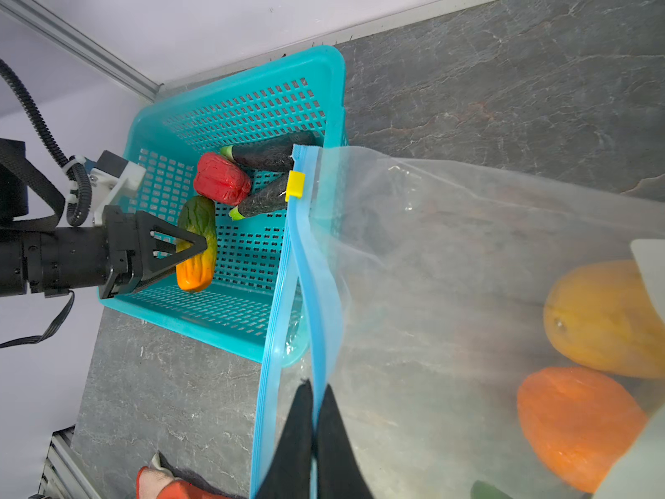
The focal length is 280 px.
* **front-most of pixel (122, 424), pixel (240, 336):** Pixel (240, 336)
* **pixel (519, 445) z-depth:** 233 mm
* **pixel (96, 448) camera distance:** 482 mm
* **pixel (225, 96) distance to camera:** 314 mm
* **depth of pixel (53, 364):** 533 mm
